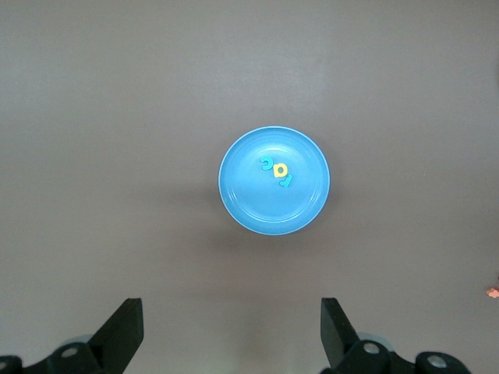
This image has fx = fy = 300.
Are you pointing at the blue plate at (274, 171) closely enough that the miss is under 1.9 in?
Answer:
nope
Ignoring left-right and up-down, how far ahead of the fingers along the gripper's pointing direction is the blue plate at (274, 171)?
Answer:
approx. 39.2 cm
